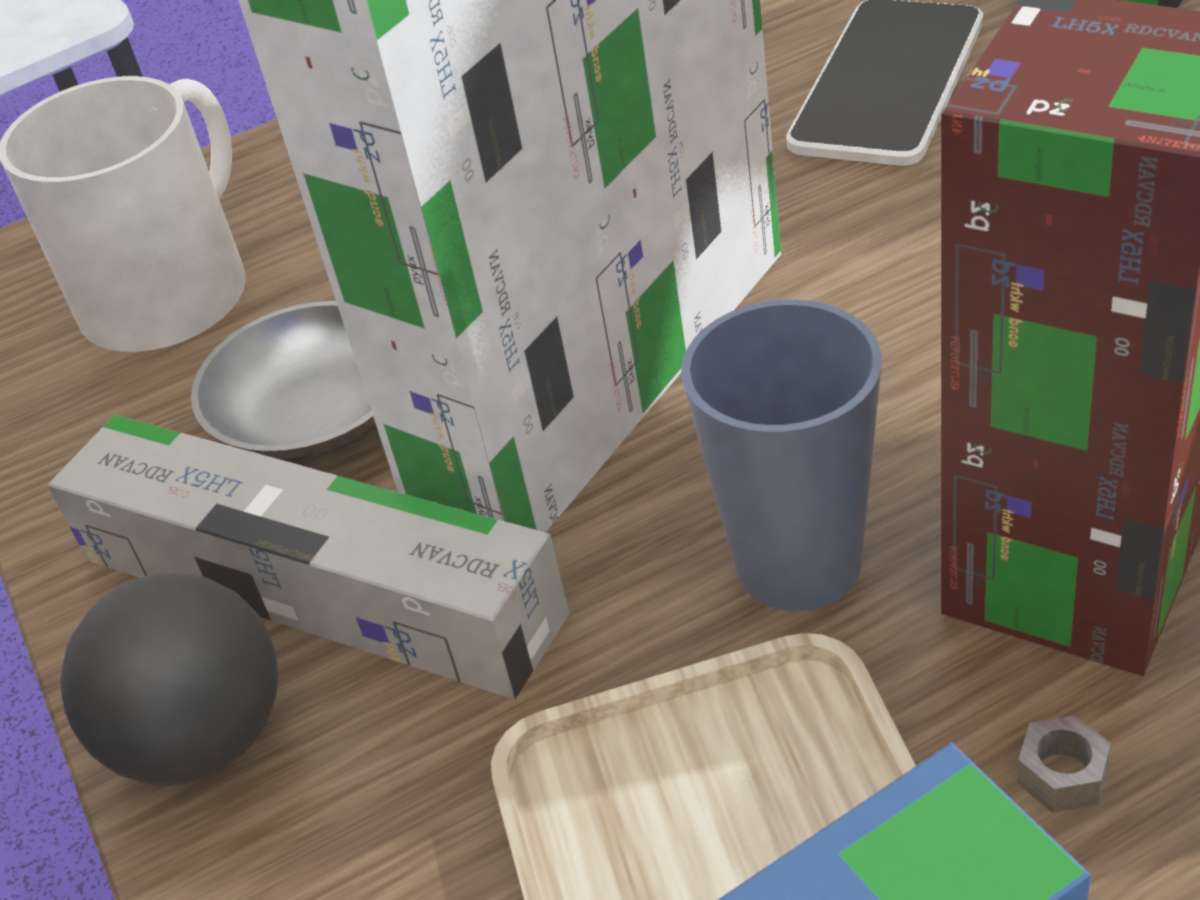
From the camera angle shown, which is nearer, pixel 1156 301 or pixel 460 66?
pixel 1156 301

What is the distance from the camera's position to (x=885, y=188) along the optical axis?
77.2 cm

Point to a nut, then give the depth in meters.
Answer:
[1071, 744], 0.530 meters

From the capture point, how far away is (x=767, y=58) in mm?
870

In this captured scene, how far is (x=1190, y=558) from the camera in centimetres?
58.3

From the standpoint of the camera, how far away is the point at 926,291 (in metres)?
0.713

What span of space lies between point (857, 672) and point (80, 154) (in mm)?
451

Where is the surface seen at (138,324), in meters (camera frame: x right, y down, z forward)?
(-0.212, -0.058, 0.752)

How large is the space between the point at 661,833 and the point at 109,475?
0.853 feet

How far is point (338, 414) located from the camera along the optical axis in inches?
27.72

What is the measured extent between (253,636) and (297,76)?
0.613 ft

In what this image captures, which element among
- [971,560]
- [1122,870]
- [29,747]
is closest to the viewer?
[1122,870]

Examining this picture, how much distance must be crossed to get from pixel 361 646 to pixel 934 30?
1.511ft

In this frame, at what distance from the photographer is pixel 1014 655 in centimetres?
56.7

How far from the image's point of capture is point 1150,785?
522 millimetres

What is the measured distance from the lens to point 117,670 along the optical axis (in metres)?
0.531

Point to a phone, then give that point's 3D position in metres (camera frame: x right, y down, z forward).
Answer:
[886, 82], at (0.144, -0.184, 0.822)

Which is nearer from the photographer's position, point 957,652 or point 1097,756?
point 1097,756

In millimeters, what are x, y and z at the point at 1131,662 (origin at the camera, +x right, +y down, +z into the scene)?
(178, 71, 550)
